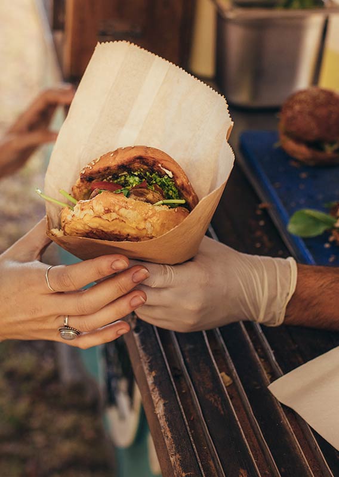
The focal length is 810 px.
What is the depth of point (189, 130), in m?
0.716
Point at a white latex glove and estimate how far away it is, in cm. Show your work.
Position in the image: (217, 289)
Opposite edges: (138, 308), (296, 281)
Span in the image = sqrt((296 - 138)^2 + (308 - 281)^2) = 160 px
Physical span: about 14.3 cm
Distance = focal length * physical span / span in the image = 810 * 14.3 / 160 = 72.4 cm
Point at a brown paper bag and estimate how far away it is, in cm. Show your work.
Position in the image: (148, 120)
Opposite edges: (129, 43), (159, 261)
Span in the image = sqrt((159 - 129)^2 + (261 - 43)^2) = 220 px
Physical span: about 19.6 cm
Distance = focal length * physical span / span in the image = 810 * 19.6 / 220 = 72.2 cm
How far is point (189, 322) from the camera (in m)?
0.715
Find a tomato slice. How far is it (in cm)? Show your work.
Position in the image: (105, 186)
Opposite edges: (91, 185), (122, 186)
Span in the image = sqrt((122 - 91)^2 + (186 - 185)^2) = 31 px
Physical span: about 2.6 cm
Distance = focal length * physical span / span in the image = 810 * 2.6 / 31 = 67.9 cm
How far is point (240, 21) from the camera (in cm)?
108.0
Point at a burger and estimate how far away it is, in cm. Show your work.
Position in the image: (128, 197)
Opposite edges: (60, 214), (188, 181)
Span in the image = sqrt((188 - 60)^2 + (214 - 181)^2) = 132 px
Physical span: about 11.1 cm
Distance = focal length * physical span / span in the image = 810 * 11.1 / 132 = 68.1 cm
